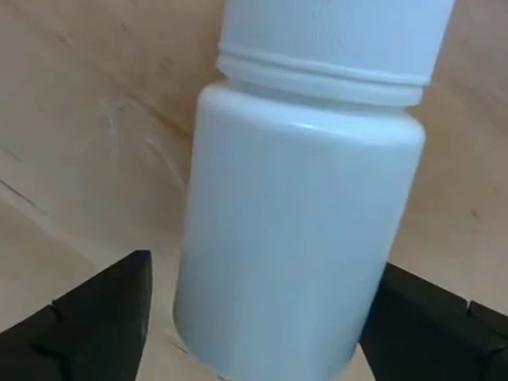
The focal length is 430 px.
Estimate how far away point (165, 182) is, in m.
0.103
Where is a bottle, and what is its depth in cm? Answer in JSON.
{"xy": [308, 148], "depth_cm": 6.0}
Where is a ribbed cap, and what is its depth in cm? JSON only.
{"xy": [334, 31], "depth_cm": 5.6}
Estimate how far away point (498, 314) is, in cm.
7.0
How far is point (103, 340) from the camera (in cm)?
7.2
